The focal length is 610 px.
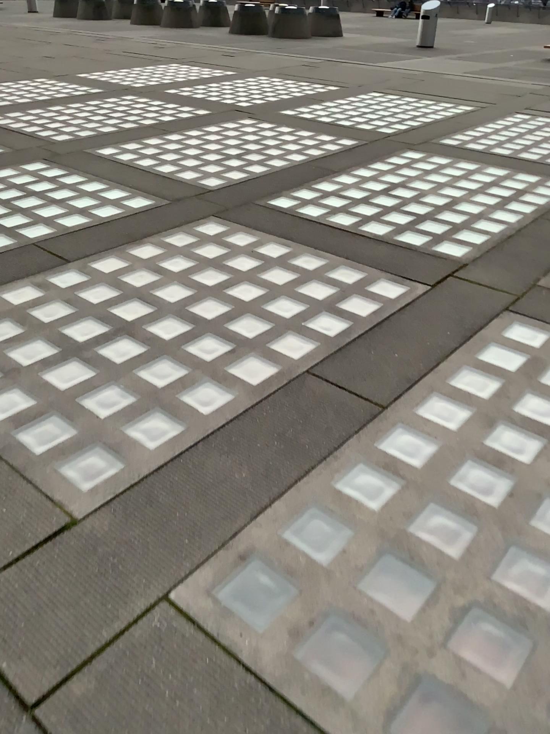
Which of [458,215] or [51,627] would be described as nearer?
[51,627]

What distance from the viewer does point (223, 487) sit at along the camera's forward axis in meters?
1.97

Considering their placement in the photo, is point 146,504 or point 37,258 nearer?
point 146,504

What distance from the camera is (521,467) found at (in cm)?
207

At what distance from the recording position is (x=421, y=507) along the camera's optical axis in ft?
6.32

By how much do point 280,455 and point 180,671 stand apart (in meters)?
0.82

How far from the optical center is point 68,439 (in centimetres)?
217

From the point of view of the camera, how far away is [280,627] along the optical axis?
5.07ft

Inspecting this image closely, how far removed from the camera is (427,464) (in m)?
2.11

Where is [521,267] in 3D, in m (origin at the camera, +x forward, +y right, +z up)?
(3.56, 1.45, 0.54)

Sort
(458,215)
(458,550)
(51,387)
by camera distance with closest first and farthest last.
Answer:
(458,550) < (51,387) < (458,215)

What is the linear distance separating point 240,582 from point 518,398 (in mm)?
1386

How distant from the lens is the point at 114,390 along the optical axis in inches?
96.2

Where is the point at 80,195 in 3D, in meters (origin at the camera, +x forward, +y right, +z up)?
(4.55, -1.45, 1.23)

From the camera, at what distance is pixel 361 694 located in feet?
4.61

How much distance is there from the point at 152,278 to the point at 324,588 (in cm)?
217

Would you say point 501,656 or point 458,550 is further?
point 458,550

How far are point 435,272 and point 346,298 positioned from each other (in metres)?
0.65

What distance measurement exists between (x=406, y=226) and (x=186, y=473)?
274cm

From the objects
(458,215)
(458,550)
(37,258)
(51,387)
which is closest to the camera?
(458,550)

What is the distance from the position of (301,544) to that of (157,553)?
42 cm

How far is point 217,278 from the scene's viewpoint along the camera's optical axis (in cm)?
338

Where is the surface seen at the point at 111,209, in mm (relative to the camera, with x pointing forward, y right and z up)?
(4324, -1155, 1066)
